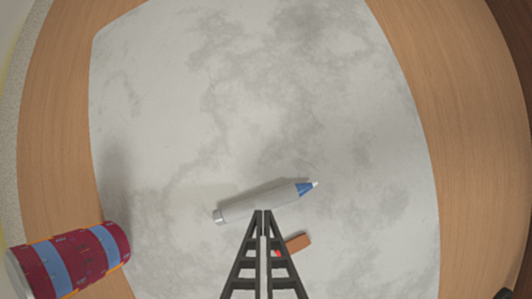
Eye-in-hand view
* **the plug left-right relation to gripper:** right
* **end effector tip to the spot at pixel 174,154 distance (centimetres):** 10
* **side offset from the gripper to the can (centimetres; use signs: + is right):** -15
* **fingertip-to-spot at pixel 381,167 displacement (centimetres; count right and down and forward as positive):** 11, -1, 4
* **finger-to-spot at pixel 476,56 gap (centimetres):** 36
